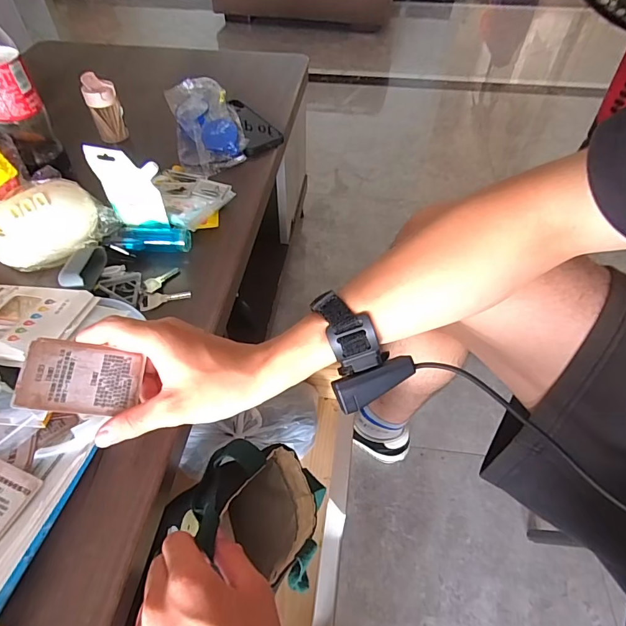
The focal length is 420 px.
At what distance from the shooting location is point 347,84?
6.024 feet

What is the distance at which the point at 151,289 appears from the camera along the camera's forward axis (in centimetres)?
50.0

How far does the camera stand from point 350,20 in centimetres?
215.5

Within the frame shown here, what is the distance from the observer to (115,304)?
1.524 ft

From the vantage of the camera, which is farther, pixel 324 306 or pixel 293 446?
pixel 293 446

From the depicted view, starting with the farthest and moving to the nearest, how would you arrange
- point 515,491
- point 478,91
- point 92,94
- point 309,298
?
1. point 478,91
2. point 309,298
3. point 92,94
4. point 515,491

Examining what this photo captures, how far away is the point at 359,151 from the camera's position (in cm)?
150.9

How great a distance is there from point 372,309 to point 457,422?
2.056 feet

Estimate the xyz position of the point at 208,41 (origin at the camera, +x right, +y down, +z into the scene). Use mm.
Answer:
(-556, -1435, 2259)

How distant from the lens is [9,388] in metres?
0.373

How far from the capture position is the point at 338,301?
328 mm

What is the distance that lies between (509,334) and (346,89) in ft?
5.703

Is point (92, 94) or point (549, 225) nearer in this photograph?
point (549, 225)

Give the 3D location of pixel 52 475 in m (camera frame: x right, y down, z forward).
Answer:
(-0.219, 0.137, 0.343)

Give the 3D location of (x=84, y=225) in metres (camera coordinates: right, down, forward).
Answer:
(-0.285, -0.108, 0.519)

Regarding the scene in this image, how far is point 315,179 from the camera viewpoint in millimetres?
1392

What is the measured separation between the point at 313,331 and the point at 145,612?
21.1 centimetres

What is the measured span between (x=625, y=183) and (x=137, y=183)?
1.548 ft

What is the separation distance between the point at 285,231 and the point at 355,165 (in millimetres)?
604

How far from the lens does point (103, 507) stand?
1.147 feet

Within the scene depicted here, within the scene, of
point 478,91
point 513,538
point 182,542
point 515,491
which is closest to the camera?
point 182,542

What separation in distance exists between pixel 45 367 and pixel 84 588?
17.4cm

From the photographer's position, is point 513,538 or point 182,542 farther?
point 513,538
